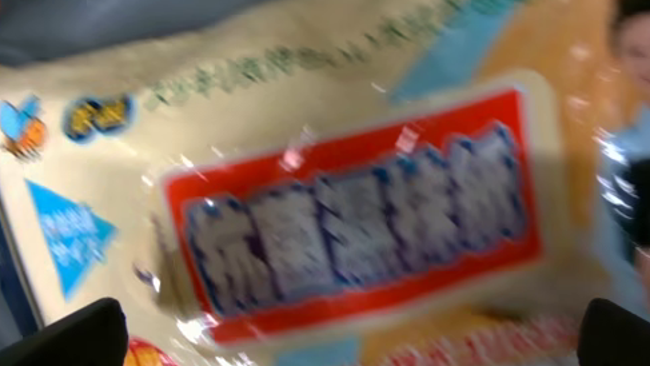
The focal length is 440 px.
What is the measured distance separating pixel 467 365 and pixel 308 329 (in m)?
0.041

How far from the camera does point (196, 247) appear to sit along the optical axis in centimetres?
11.3

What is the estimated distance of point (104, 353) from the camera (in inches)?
3.58

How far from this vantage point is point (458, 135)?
0.323 ft

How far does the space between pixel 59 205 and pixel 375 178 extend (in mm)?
88

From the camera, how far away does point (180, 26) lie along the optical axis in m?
0.139

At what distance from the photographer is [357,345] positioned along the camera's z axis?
0.365ft

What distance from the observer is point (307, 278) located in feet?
0.359

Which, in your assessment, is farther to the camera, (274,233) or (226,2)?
(226,2)

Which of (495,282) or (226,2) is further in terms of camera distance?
(226,2)

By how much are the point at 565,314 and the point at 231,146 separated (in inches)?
3.59

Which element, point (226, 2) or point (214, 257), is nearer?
point (214, 257)

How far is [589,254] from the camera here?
101 mm

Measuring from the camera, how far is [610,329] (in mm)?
77

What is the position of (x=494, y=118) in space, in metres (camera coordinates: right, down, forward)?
(0.039, -0.015, 0.097)

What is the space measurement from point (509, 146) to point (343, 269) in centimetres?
4.9

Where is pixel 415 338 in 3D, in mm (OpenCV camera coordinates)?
(23, 39, 109)

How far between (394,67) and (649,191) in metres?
0.066

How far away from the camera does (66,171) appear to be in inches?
4.74

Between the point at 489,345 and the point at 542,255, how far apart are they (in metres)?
0.026

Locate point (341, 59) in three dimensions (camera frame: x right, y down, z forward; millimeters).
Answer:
(4, -29, 102)
